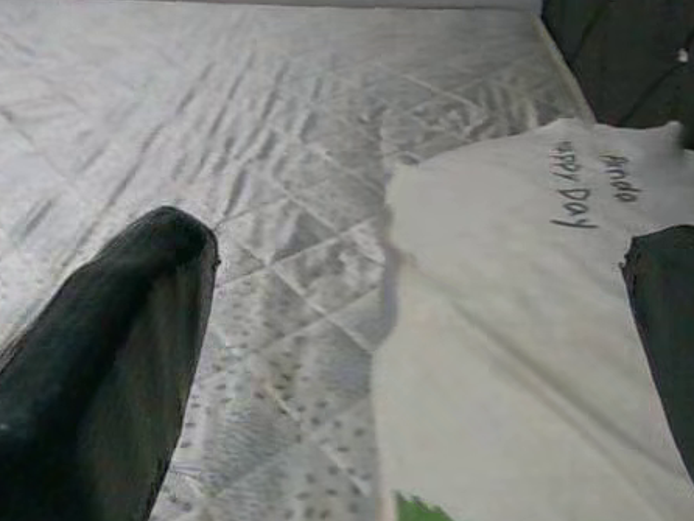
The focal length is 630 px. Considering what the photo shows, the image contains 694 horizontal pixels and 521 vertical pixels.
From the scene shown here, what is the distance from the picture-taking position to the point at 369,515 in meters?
0.477

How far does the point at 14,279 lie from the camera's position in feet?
2.221

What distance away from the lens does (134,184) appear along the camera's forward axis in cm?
81.3

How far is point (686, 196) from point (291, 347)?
0.368 m

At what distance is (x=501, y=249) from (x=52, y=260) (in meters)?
0.500

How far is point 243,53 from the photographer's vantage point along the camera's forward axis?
3.787 feet

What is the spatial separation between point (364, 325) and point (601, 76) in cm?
57.7

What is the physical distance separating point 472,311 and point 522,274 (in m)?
0.049

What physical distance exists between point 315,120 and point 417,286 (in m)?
0.536

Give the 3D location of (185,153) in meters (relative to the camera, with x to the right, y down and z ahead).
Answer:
(-0.221, -0.149, 0.875)

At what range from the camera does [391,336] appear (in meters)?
0.477

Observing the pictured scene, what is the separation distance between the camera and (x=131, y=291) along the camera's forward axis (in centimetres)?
7.3

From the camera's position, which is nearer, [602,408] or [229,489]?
[602,408]

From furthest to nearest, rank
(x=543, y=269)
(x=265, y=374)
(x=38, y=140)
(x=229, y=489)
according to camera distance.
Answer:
(x=38, y=140)
(x=265, y=374)
(x=229, y=489)
(x=543, y=269)

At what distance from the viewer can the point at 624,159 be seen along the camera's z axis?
0.542 metres

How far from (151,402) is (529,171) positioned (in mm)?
494

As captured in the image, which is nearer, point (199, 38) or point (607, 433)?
point (607, 433)

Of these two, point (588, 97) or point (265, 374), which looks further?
point (588, 97)

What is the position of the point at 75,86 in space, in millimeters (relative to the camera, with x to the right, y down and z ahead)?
(-445, -287, 1040)

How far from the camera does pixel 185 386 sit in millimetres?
94

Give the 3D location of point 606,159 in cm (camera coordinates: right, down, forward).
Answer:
(22.9, -8.9, 54.1)

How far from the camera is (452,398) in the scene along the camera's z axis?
1.224ft

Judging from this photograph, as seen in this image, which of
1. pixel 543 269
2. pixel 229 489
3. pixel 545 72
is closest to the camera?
pixel 543 269
